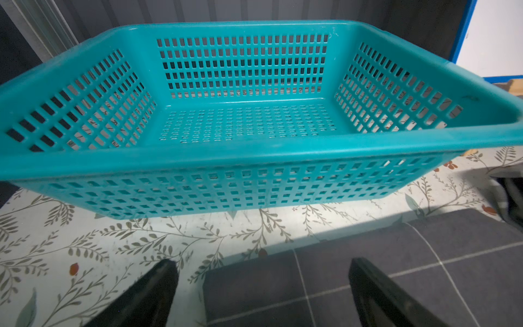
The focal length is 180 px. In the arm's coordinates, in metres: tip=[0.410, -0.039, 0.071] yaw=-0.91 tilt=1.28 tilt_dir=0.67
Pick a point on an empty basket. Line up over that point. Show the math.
Empty basket: at (255, 158)
Where the gripper would land: (262, 290)
Gap right in the image ≈ -0.002 m
Gap up in the image ≈ 0.028 m
Image right, in the arm's axes = (cos(yaw), sin(yaw)) = (cos(-0.91), sin(-0.91)) = (0.614, -0.790)
Image up, in the arm's axes = (-sin(yaw), cos(yaw)) = (0.790, 0.614)
Move = gap right * image right + gap up * image up = -0.002 * (0.614, -0.790) + 0.028 * (0.790, 0.614) = (0.021, 0.019) m
New position = tip + move = (0.410, -0.039) + (0.021, 0.019) = (0.431, -0.020) m
Length of the move = sqrt(0.021^2 + 0.019^2) = 0.028 m
Already lined up (within 0.02 m)? 0.028 >= 0.02, so no
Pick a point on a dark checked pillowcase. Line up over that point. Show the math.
Dark checked pillowcase: at (424, 255)
Where the gripper would land: (262, 290)
Gap right in the image ≈ 0.119 m
Gap up in the image ≈ 0.020 m
Image right, in the arm's axes = (cos(yaw), sin(yaw)) = (cos(-0.91), sin(-0.91)) = (0.614, -0.790)
Image up, in the arm's axes = (-sin(yaw), cos(yaw)) = (0.790, 0.614)
Move = gap right * image right + gap up * image up = 0.119 * (0.614, -0.790) + 0.020 * (0.790, 0.614) = (0.089, -0.082) m
New position = tip + move = (0.410, -0.039) + (0.089, -0.082) = (0.499, -0.121) m
Length of the move = sqrt(0.089^2 + (-0.082)^2) = 0.121 m
Already lined up (within 0.02 m)? 0.121 >= 0.02, so no
